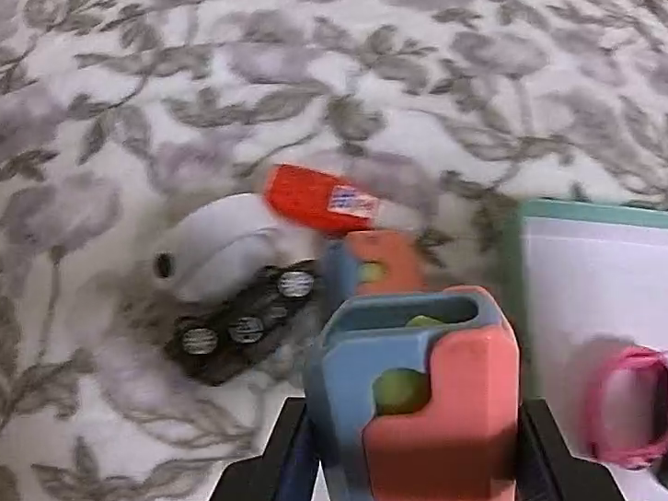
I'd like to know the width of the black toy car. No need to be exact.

3 centimetres.

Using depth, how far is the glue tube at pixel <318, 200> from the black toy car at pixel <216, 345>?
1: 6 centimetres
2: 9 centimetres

2

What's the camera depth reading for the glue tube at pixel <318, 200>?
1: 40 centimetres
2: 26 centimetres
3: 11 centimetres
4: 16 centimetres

2

